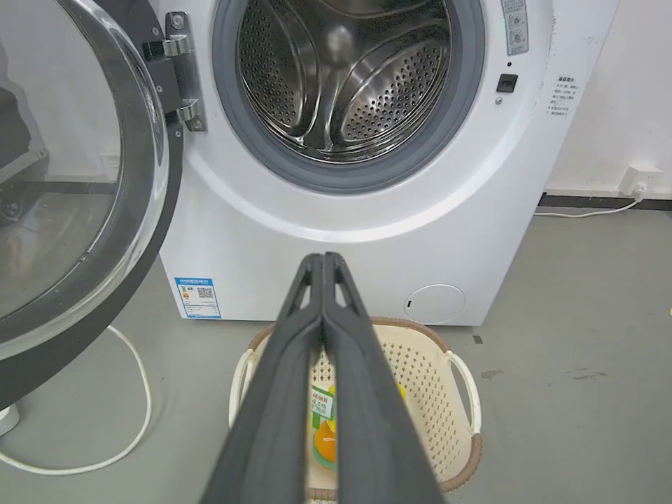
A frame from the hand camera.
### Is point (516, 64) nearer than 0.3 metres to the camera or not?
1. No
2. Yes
1.

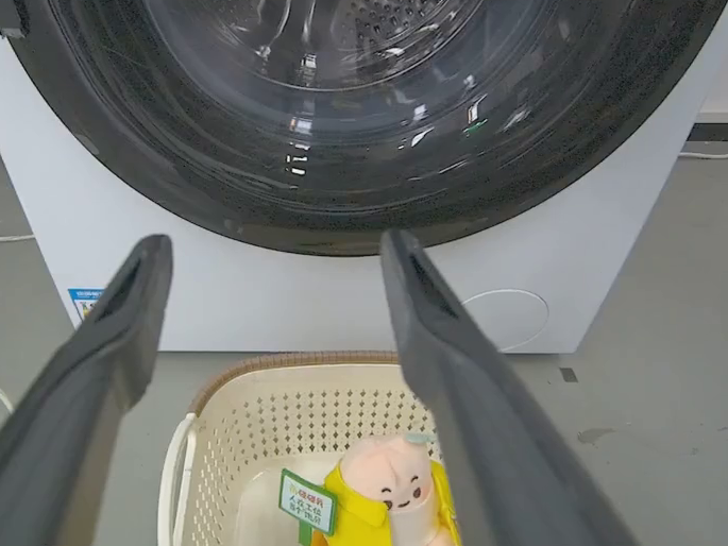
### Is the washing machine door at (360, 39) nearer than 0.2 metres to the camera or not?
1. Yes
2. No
2.

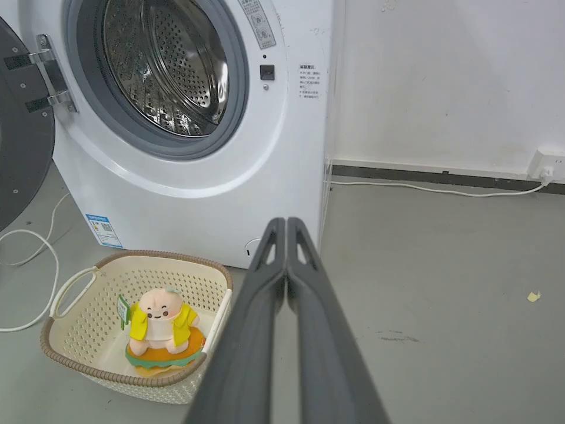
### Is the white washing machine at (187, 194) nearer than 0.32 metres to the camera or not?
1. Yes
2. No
2.

